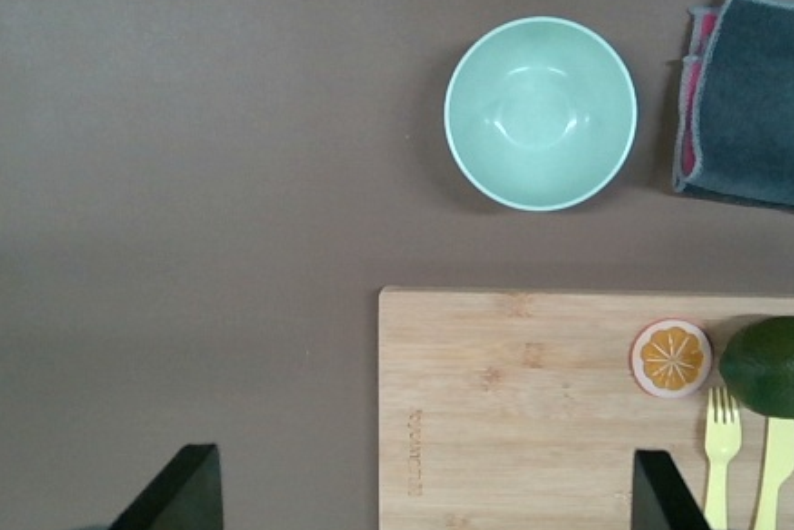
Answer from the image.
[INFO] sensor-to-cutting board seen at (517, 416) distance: 50.6 cm.
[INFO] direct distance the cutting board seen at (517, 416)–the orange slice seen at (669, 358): 11.6 cm.
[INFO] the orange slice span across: 5.8 cm.
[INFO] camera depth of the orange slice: 49.5 cm.
